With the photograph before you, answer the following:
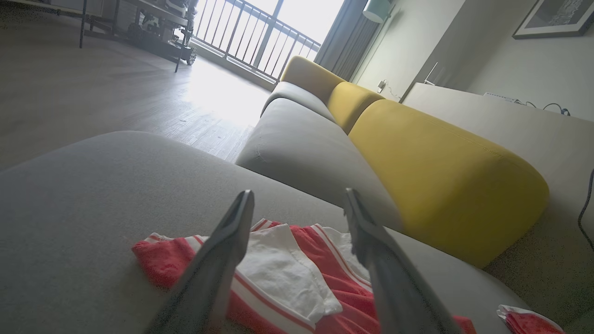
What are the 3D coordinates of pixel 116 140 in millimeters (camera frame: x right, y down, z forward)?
(-296, -59, 362)

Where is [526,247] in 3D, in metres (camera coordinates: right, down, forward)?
(0.734, 0.226, 0.695)

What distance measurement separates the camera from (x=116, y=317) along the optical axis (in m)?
0.166

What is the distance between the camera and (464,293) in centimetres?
41.8

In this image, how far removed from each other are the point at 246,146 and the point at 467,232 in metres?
0.746

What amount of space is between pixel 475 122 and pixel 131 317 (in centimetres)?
139.3

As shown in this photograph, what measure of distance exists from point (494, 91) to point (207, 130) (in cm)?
176.6

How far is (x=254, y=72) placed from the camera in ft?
11.980

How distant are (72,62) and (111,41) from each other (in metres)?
0.891

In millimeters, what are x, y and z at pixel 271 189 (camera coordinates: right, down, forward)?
(-50, 23, 431)

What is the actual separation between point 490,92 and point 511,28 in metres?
0.478

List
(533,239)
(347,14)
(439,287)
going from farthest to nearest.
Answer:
(347,14) → (533,239) → (439,287)

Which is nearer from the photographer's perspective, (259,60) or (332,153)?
(332,153)

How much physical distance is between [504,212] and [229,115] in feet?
5.882

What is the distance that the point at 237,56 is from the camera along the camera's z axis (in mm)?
3612

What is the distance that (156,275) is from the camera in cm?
19.4

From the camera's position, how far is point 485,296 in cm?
45.1

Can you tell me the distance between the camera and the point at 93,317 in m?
0.159

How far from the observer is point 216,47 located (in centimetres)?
353.7

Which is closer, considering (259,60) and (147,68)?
(147,68)

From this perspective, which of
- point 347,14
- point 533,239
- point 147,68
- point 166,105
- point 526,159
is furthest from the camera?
point 347,14

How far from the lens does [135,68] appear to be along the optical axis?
1714 mm

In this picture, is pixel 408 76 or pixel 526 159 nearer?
pixel 526 159
